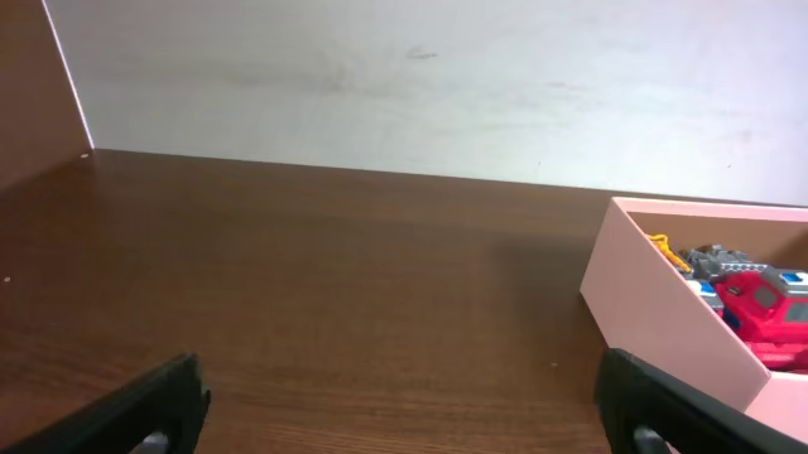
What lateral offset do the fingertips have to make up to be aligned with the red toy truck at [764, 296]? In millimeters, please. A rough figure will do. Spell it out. right: two hundred sixty-one millimetres
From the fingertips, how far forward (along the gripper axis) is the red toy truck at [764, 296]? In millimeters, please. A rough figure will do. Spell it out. one hundred seventy-three millimetres
